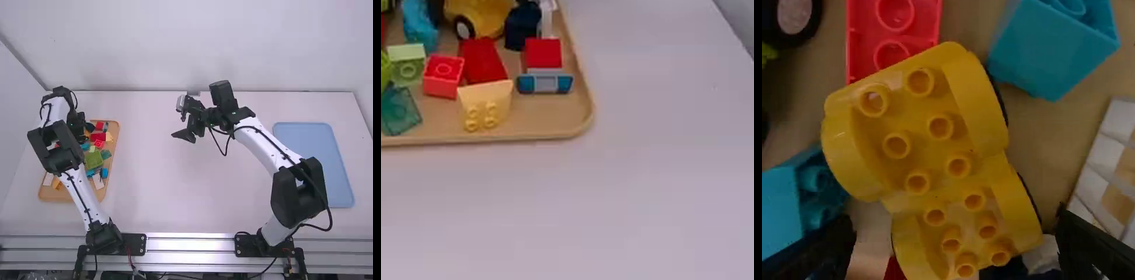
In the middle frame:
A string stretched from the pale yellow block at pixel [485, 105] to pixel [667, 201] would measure 162 mm.
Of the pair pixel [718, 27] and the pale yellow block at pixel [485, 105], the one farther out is pixel [718, 27].
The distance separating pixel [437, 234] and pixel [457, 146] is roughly 89 mm.
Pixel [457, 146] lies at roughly 454 mm from the camera.
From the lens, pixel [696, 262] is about 416 mm away.
